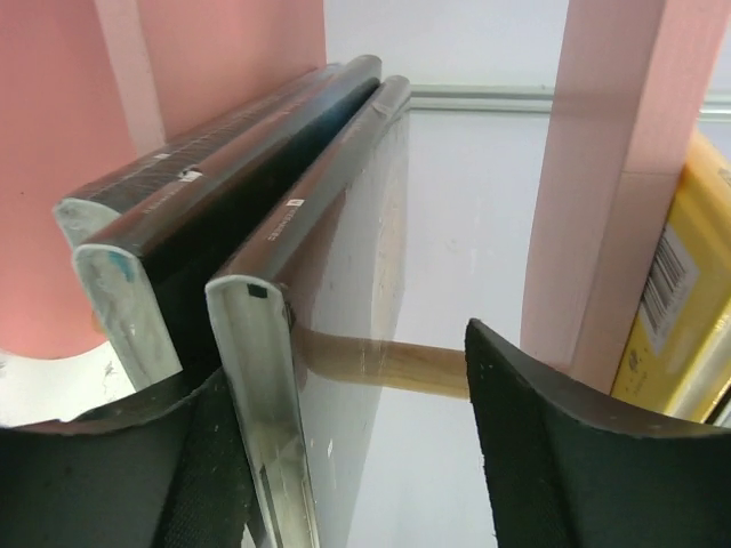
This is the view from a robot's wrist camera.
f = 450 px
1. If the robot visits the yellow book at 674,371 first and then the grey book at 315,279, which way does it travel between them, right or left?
Left.
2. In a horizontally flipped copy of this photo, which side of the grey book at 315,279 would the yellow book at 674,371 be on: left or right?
Left.
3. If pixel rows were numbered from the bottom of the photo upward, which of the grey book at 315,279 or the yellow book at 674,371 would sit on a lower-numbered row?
The yellow book.
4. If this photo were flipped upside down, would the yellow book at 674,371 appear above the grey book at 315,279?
Yes.
